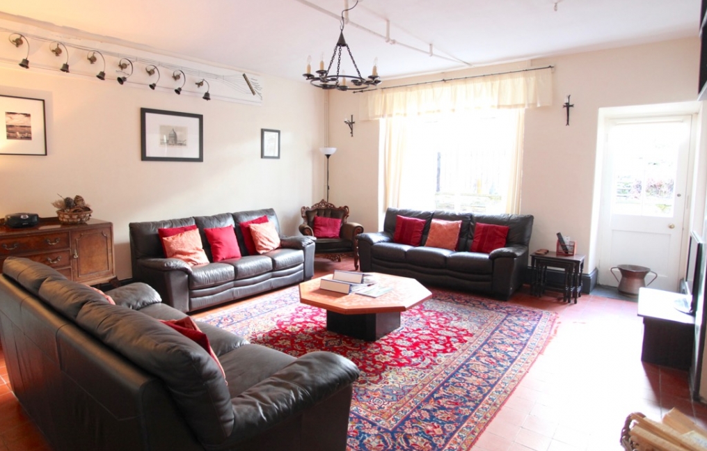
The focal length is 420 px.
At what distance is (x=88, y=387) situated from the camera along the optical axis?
1.50 metres

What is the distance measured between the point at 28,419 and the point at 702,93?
182 inches

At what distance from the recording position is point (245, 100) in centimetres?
559

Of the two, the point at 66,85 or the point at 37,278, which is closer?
the point at 37,278

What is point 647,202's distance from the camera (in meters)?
4.96

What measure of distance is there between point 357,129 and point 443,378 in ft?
15.0

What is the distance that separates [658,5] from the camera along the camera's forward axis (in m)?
3.41

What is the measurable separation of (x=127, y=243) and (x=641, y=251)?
230 inches

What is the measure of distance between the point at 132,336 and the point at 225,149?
4349 mm

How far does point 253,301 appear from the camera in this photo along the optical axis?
4464 millimetres

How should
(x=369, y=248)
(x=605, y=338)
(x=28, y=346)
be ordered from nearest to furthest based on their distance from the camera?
1. (x=28, y=346)
2. (x=605, y=338)
3. (x=369, y=248)

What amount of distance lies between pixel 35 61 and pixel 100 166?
1.07 meters

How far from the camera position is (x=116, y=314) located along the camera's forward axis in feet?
5.11

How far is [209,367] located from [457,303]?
11.4 ft

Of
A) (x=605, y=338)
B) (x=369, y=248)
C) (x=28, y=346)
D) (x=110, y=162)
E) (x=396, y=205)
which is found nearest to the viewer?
(x=28, y=346)

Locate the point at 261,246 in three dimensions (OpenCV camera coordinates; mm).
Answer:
(-1096, 250, 4955)

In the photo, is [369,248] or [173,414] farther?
[369,248]

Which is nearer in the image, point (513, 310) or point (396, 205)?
point (513, 310)

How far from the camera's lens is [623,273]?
490 centimetres

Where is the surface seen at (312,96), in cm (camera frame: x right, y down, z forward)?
(-66, -205, 665)

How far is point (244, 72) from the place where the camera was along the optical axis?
5.55m

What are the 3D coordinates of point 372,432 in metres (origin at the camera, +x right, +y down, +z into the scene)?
(0.10, 1.12, 2.31)

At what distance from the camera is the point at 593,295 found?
4853mm
